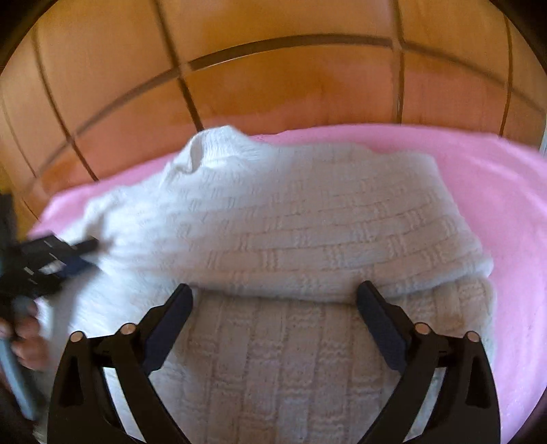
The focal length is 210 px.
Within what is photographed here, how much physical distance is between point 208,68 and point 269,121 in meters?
0.15

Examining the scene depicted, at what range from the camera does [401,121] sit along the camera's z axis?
0.32 meters

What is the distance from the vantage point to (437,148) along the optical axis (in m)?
0.25

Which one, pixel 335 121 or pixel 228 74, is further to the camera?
pixel 335 121

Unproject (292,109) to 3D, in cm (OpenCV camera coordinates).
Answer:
(3.3, -21.1, 33.1)

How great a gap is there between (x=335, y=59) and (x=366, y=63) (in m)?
0.05

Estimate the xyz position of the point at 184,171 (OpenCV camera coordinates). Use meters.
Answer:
(-0.113, -0.073, 0.245)

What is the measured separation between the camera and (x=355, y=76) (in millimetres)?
269

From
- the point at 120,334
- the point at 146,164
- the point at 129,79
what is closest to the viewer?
the point at 120,334

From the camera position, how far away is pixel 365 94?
11.47 inches

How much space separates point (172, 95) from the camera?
0.986 feet

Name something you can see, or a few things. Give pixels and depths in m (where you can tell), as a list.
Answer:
- pink bedspread (496,191)
- wooden panelled wall (274,85): 0.297 m
- white knitted sweater (290,232)

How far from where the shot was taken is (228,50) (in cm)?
24.4

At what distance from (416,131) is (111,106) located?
0.62 meters

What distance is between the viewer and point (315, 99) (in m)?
0.31

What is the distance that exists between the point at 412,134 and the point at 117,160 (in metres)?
0.65

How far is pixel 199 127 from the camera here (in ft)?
1.18

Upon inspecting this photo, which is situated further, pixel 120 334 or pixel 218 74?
pixel 218 74
